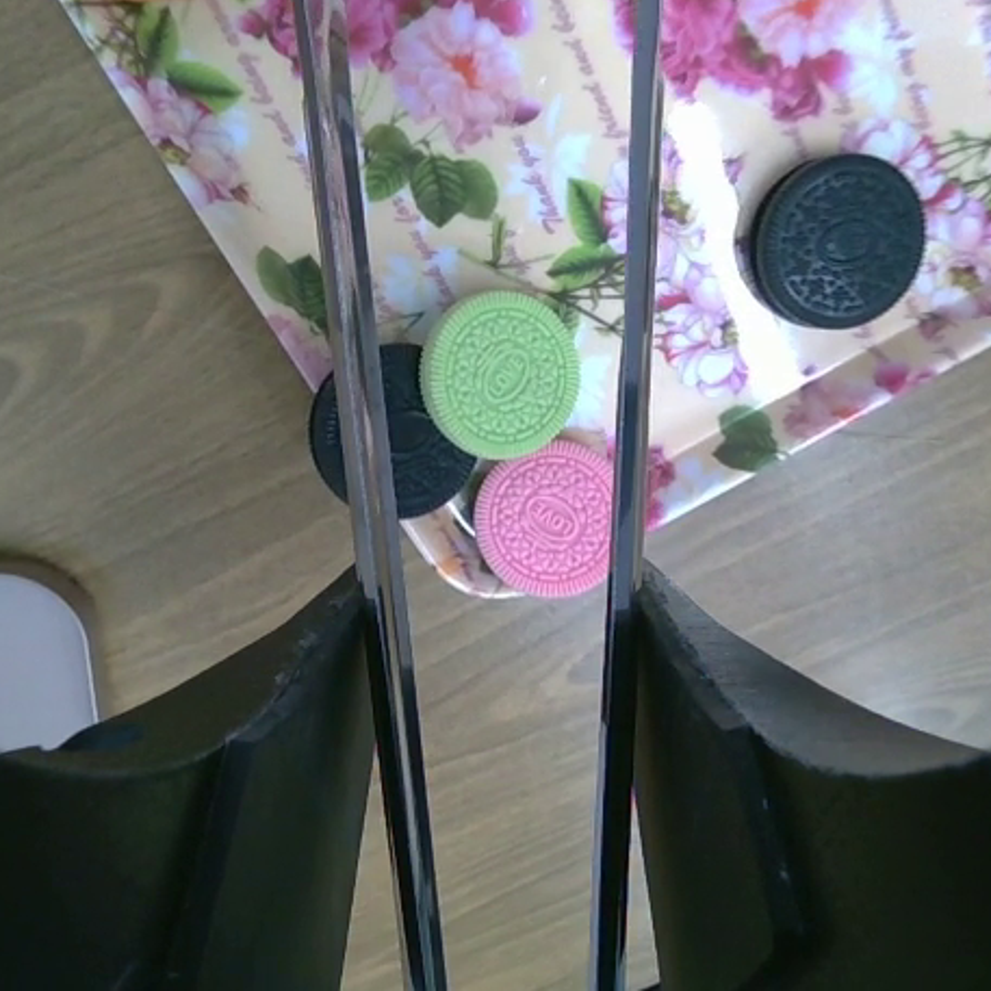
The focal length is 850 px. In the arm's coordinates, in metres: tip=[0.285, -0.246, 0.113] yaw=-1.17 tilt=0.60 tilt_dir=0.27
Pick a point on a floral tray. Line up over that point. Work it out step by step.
Floral tray: pixel (929, 59)
Spot straight below the gripper: (477, 462)
Gap right in the picture ≈ 0.123 m
Gap up in the picture ≈ 0.102 m
Picture right, in the arm's axes = (cos(yaw), sin(yaw)) = (cos(-1.17), sin(-1.17)) = (0.390, -0.921)
Picture up, in the arm's axes = (-sin(yaw), cos(yaw)) = (0.921, 0.390)
Move = gap right * picture right + gap up * picture up = 0.123 * (0.390, -0.921) + 0.102 * (0.921, 0.390) = (0.142, -0.074) m
New position = tip + move = (0.285, -0.246) + (0.142, -0.074) = (0.427, -0.320) m
Length of the move = sqrt(0.142^2 + (-0.074)^2) = 0.160 m
Lined up before moving (within 0.02 m)? 0.160 >= 0.02, so no
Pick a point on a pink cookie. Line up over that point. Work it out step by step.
Pink cookie: pixel (543, 502)
Spot straight below the gripper: (477, 462)
Gap right in the picture ≈ 0.018 m
Gap up in the picture ≈ -0.014 m
Picture right, in the arm's axes = (cos(yaw), sin(yaw)) = (cos(-1.17), sin(-1.17)) = (0.390, -0.921)
Picture up, in the arm's axes = (-sin(yaw), cos(yaw)) = (0.921, 0.390)
Move = gap right * picture right + gap up * picture up = 0.018 * (0.390, -0.921) + (-0.014) * (0.921, 0.390) = (-0.006, -0.022) m
New position = tip + move = (0.285, -0.246) + (-0.006, -0.022) = (0.279, -0.268) m
Length of the move = sqrt((-0.006)^2 + (-0.022)^2) = 0.023 m
Lined up before moving (within 0.02 m)? 0.023 >= 0.02, so no
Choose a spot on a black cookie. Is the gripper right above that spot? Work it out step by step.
Black cookie: pixel (838, 233)
Spot straight below the gripper: (477, 462)
Gap right in the picture ≈ 0.095 m
Gap up in the picture ≈ 0.058 m
Picture right, in the arm's axes = (cos(yaw), sin(yaw)) = (cos(-1.17), sin(-1.17)) = (0.390, -0.921)
Picture up, in the arm's axes = (-sin(yaw), cos(yaw)) = (0.921, 0.390)
Move = gap right * picture right + gap up * picture up = 0.095 * (0.390, -0.921) + 0.058 * (0.921, 0.390) = (0.090, -0.065) m
New position = tip + move = (0.285, -0.246) + (0.090, -0.065) = (0.375, -0.311) m
Length of the move = sqrt(0.090^2 + (-0.065)^2) = 0.111 m
Lined up (within 0.02 m)? 0.111 >= 0.02, so no
